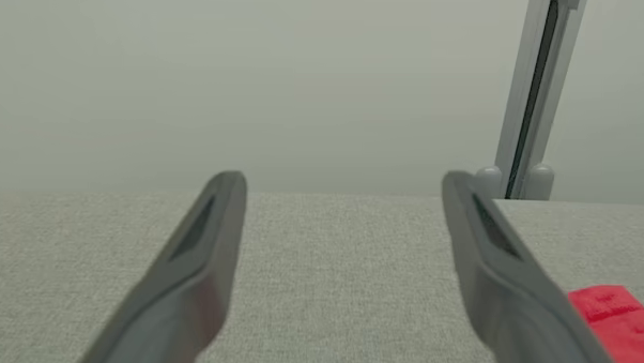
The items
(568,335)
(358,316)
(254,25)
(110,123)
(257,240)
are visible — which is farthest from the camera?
(110,123)

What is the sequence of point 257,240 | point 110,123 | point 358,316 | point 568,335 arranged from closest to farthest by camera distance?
point 568,335
point 358,316
point 257,240
point 110,123

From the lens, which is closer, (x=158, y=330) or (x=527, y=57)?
(x=158, y=330)

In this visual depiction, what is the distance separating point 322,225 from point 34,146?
53.3 cm

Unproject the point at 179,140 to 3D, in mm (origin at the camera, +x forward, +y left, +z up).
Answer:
(735, 196, 57)

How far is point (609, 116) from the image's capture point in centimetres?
73.0

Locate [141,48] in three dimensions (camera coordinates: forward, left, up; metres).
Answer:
(0.671, 0.228, 0.169)

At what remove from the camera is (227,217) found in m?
0.09

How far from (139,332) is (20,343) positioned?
0.25 meters

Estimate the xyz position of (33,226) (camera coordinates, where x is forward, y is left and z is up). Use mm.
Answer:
(386, 203, -31)

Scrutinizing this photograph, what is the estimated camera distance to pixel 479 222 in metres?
0.09

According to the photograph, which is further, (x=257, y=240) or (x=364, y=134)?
(x=364, y=134)

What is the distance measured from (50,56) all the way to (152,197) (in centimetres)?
36.1

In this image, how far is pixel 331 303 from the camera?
305mm

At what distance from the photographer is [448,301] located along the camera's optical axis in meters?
0.31

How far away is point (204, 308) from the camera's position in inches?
3.24

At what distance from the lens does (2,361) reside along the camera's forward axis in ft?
0.88

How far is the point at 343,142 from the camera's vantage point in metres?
0.74

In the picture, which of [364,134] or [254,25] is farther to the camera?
[364,134]

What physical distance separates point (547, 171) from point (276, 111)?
41.5cm

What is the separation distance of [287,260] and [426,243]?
0.319ft

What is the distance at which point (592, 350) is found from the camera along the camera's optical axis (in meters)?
0.07

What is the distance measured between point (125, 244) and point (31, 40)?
17.40 inches
